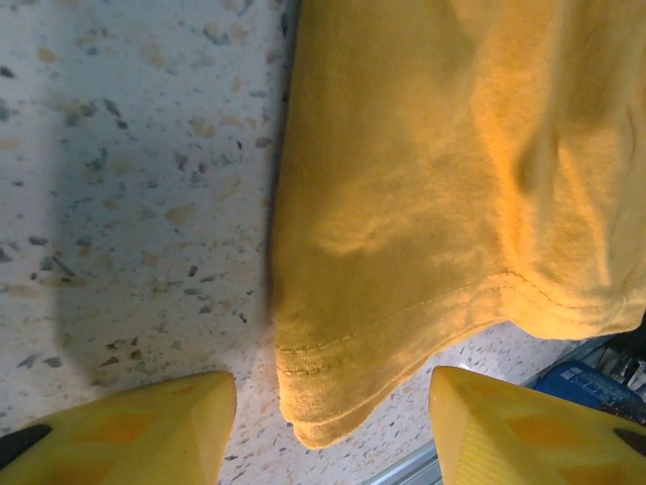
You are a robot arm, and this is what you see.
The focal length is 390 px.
[request] For alignment with the yellow cloth near (x=462, y=192), what lateral step should the arm take?
Options: left by 0.032m | right by 0.032m
[reply] right by 0.032m
[request] How far is it, along the gripper's heading, from the fingertips to the yellow cloth near (x=462, y=192)?
Options: 0.024m | 0.040m | 0.108m | 0.066m
[reply] 0.024m
[request] Identify whether the end effector should move up or down in the wrist image to point at the yellow cloth near (x=462, y=192).
Options: up | down
[reply] up
